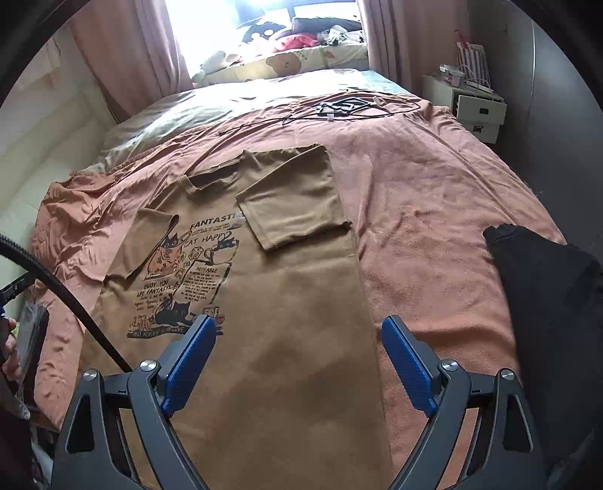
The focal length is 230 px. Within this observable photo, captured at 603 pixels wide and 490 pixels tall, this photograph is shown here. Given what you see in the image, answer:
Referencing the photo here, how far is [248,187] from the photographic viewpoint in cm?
43.4

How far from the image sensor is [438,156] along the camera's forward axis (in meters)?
0.39

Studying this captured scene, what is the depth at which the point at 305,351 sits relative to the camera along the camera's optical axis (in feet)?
0.77

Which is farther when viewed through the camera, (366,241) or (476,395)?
(366,241)

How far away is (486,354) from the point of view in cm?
18.5

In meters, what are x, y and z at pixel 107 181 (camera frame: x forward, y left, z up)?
(0.673, 0.766, 0.294)

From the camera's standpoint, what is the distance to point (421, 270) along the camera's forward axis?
11.06 inches

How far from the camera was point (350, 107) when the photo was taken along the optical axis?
59.1 centimetres

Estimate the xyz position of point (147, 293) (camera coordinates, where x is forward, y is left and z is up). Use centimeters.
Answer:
(32.4, 24.8, -6.3)

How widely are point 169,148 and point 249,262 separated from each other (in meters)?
0.64

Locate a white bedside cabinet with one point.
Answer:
[475, 109]

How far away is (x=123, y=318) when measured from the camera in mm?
298

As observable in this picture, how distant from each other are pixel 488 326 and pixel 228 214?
1.431 ft

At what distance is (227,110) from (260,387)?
94.0cm

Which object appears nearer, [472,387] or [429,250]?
[472,387]

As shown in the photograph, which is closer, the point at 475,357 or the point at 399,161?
the point at 475,357

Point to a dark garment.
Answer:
[547, 294]

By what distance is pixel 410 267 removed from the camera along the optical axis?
0.952 feet

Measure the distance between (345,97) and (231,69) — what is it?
0.91m
